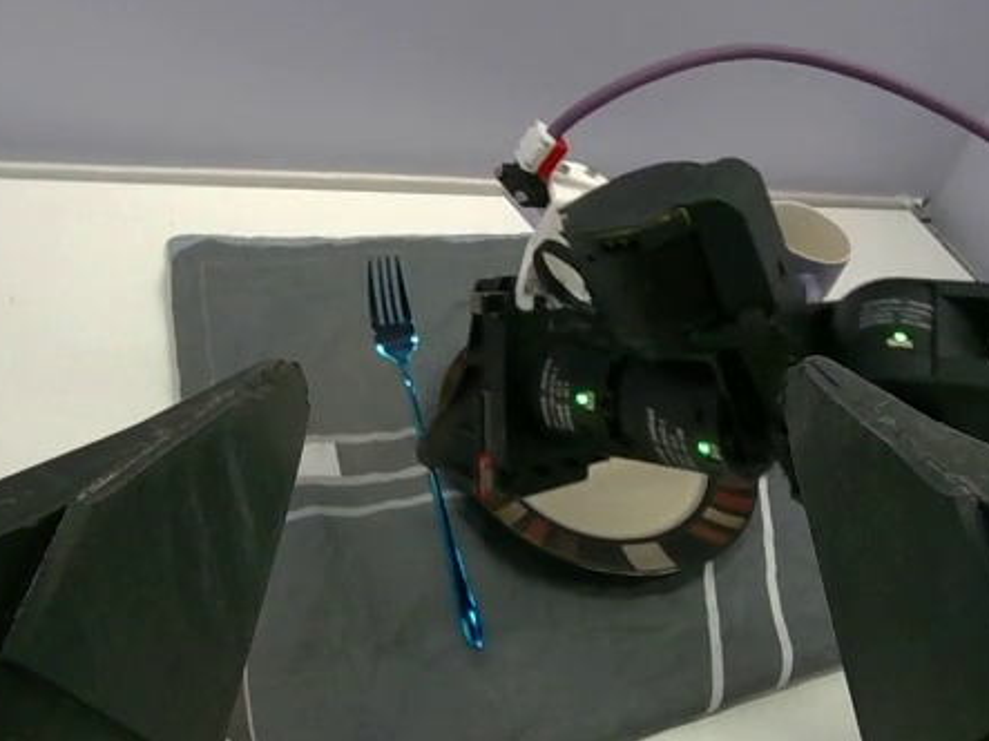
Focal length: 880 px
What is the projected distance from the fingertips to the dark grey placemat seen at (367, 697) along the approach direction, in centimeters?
2.7
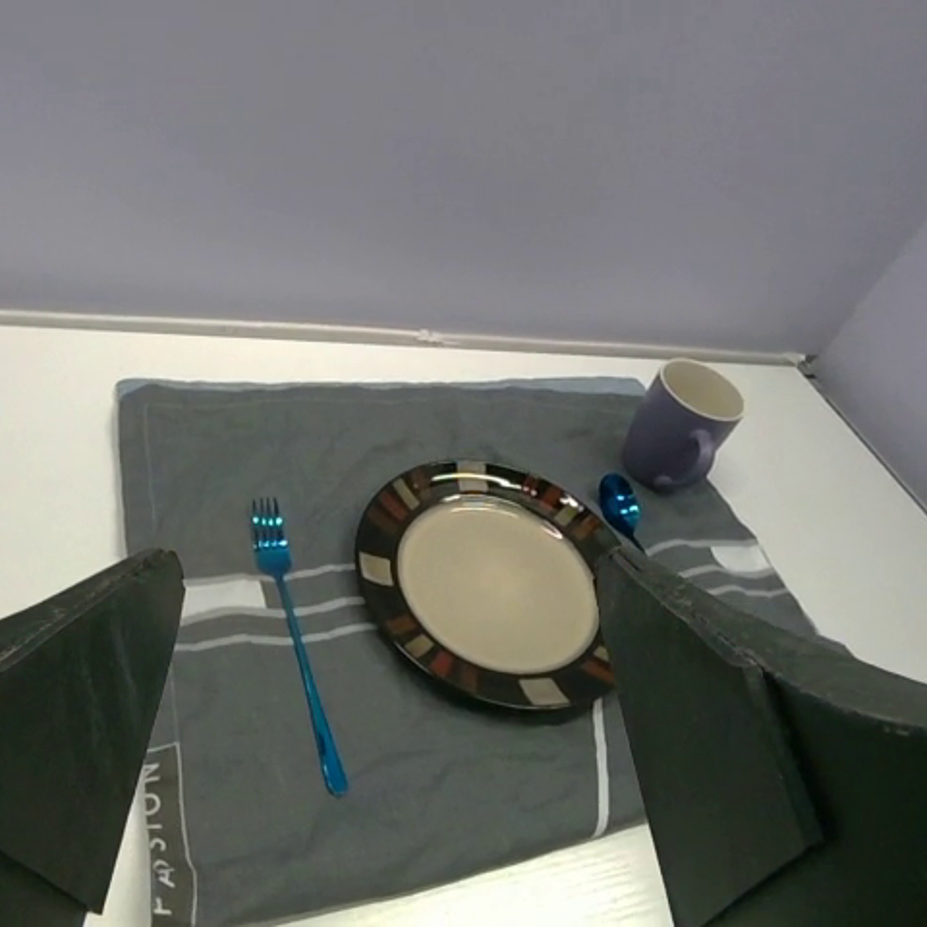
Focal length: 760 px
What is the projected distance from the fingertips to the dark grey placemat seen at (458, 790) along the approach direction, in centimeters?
5.5
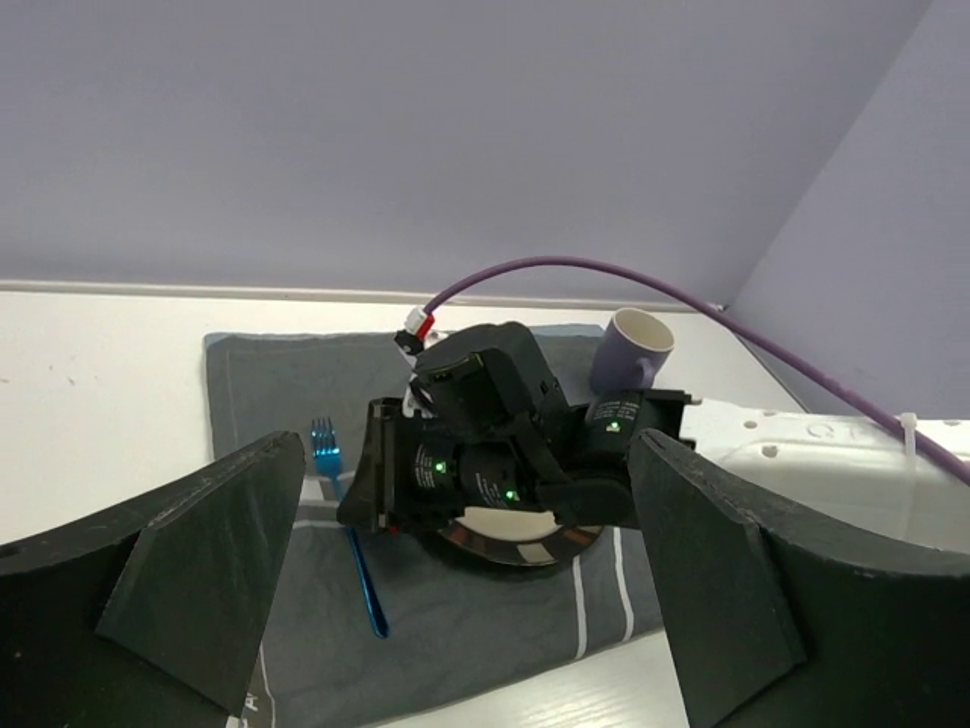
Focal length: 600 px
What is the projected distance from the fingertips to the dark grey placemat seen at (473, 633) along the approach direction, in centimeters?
5.3
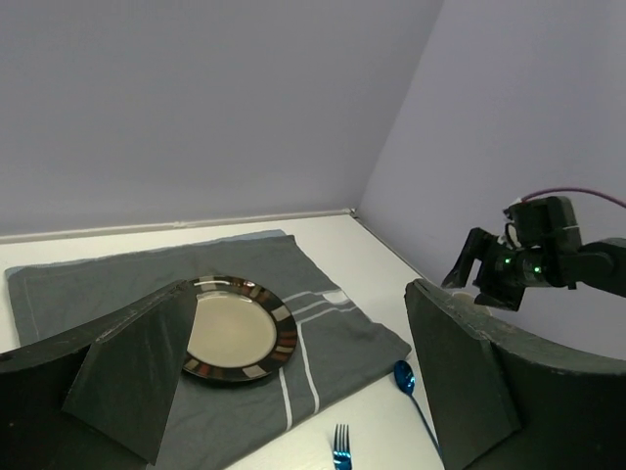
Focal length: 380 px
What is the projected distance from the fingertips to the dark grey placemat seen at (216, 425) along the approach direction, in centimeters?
3.9
